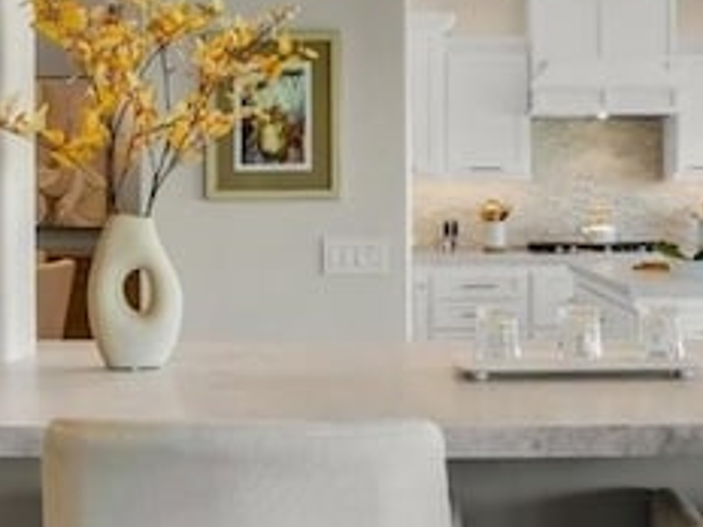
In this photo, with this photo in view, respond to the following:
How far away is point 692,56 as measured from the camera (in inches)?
267

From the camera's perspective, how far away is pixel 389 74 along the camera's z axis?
142 inches

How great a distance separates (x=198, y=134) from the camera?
76.4 inches

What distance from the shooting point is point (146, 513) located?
1274 mm

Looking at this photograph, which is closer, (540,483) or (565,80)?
(540,483)

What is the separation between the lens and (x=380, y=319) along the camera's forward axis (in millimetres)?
3661

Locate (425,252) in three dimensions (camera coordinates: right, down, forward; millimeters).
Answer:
(500, -74, 6990)

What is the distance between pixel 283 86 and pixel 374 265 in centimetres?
68

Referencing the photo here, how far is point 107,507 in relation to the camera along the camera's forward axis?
1286 mm

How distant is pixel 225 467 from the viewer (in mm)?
1245

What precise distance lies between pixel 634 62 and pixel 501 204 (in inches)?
52.0

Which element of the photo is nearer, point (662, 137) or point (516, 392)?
point (516, 392)

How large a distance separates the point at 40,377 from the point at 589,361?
95cm

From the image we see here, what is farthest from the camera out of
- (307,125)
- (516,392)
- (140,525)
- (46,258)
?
(46,258)

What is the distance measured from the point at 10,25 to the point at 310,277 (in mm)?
1712

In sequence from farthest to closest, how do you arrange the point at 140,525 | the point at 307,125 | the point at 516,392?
the point at 307,125, the point at 516,392, the point at 140,525

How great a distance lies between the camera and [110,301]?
1987 millimetres

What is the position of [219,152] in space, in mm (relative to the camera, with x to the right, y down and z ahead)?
(-433, -377, 3664)

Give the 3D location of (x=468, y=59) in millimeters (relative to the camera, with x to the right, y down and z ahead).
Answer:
(782, -1357, 6982)

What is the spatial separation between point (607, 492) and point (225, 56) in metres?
1.02

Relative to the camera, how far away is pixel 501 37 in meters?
7.02

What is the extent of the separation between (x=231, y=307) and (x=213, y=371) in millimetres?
1715

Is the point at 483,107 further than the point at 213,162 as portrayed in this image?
Yes
